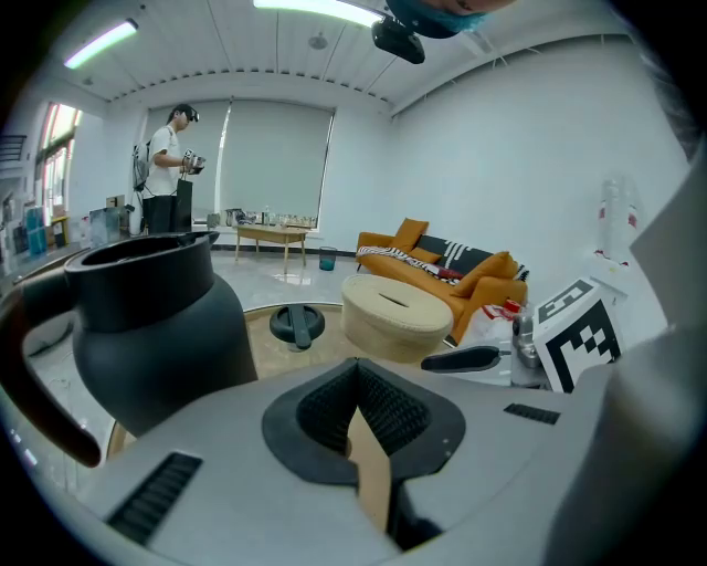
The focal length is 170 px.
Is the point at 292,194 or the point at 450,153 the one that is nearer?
the point at 450,153

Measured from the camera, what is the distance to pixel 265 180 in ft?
7.525

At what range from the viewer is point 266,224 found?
205.2cm

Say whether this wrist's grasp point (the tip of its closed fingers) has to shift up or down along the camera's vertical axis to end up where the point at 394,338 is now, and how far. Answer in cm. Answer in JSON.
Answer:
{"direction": "down", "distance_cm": 3.5}

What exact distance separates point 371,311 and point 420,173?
243.8cm

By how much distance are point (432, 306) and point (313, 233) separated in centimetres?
273.0

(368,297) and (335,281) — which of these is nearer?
(368,297)

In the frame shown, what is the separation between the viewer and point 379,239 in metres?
2.141

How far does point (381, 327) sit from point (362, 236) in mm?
1936

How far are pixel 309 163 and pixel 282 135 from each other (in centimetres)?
66.5

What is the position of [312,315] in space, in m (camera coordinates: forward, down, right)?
(0.277, 0.062, -0.072)

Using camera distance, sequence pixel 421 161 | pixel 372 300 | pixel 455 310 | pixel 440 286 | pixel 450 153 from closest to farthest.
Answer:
pixel 372 300 < pixel 455 310 < pixel 440 286 < pixel 450 153 < pixel 421 161

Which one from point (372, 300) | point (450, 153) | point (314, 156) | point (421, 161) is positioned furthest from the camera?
point (314, 156)

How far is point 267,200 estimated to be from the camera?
2432 millimetres

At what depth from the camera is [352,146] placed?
2.379 metres

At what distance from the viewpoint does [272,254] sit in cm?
238.4

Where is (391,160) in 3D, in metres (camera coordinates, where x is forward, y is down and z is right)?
(2.577, -2.125, 0.667)

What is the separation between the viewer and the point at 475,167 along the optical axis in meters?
1.229

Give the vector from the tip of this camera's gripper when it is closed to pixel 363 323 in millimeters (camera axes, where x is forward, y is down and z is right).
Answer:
(149, 16, 7)

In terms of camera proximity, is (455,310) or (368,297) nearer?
(368,297)

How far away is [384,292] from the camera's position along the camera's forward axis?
31.9 cm

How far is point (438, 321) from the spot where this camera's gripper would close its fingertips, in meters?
0.181

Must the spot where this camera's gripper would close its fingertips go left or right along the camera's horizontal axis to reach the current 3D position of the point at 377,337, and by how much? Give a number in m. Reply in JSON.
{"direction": "right", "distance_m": 0.028}

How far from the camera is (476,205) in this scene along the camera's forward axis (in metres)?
1.280

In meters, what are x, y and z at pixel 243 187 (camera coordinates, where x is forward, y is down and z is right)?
(2.209, -1.496, -1.792)

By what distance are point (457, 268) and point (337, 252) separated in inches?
82.05

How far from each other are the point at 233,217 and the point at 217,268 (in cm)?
98.5
